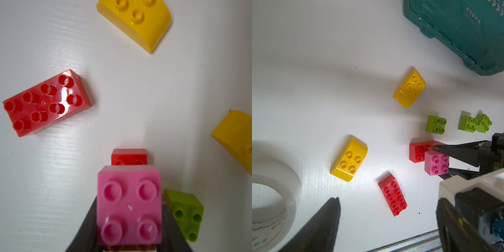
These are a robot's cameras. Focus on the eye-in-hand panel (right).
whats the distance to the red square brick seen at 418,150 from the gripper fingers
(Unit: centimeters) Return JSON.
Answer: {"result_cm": 17.6}
